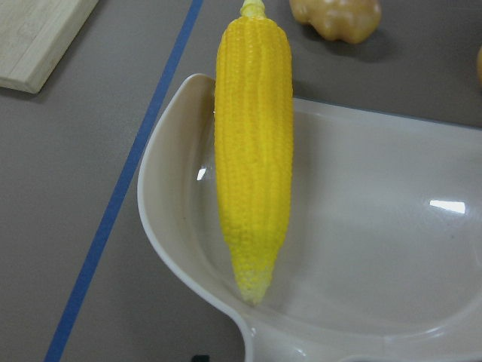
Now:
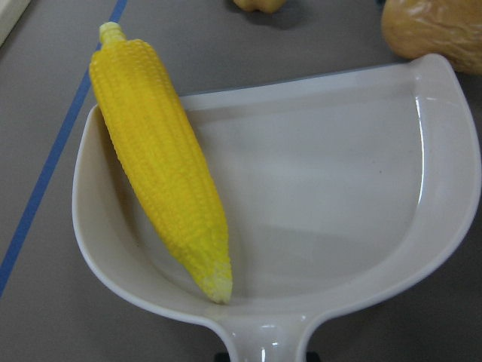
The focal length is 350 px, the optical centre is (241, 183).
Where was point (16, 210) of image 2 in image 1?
[81, 242]
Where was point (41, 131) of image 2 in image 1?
[107, 156]
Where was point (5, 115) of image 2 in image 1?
[66, 136]
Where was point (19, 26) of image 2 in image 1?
[79, 40]
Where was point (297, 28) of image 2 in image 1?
[383, 61]
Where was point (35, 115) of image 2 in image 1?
[100, 138]
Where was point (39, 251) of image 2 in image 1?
[109, 291]
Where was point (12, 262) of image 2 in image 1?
[79, 301]
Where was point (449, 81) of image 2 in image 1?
out of view
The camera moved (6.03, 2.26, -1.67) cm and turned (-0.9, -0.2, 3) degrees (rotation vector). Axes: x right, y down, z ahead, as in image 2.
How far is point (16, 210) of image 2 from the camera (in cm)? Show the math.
In image 1: (81, 242)
Lens distortion: small
With the camera's turn undone = (81, 242) rotated by (0.9, 0.2, -3) degrees = (86, 244)
Shift in x = 86 - 16 = 70 px
Pixels from centre = 86 - 241 = -155 px
Depth = (focal length × move right - pixels from centre × move ahead) / shift = (350 × 6.03 - (-155) × (-1.67)) / 70 = (2110.5 - 258.85) / 70 = 1851.65 / 70 = 26.5 cm
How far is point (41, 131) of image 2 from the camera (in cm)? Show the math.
In image 1: (107, 156)
Lens distortion: small
With the camera's turn undone = (107, 156) rotated by (0.9, 0.2, -3) degrees = (107, 158)
Shift in x = 107 - 41 = 66 px
Pixels from centre = 107 - 241 = -134 px
Depth = (focal length × move right - pixels from centre × move ahead) / shift = (350 × 6.03 - (-134) × (-1.67)) / 66 = (2110.5 - 223.78) / 66 = 1886.72 / 66 = 28.6 cm
